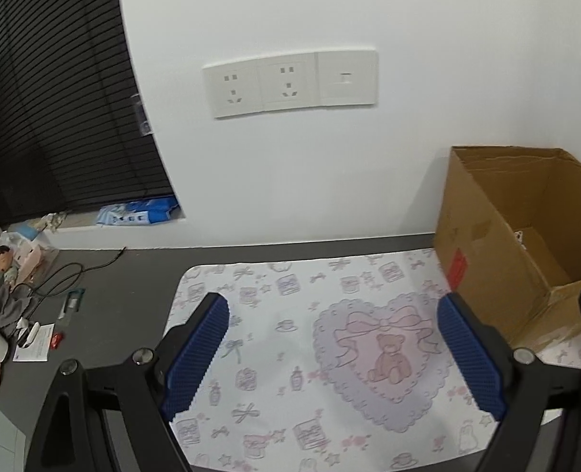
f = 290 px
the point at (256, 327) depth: 49.1 centimetres
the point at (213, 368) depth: 44.3 centimetres
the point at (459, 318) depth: 8.9 centimetres
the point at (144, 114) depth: 43.9 centimetres
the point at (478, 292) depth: 35.4 centimetres
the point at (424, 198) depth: 51.8 centimetres
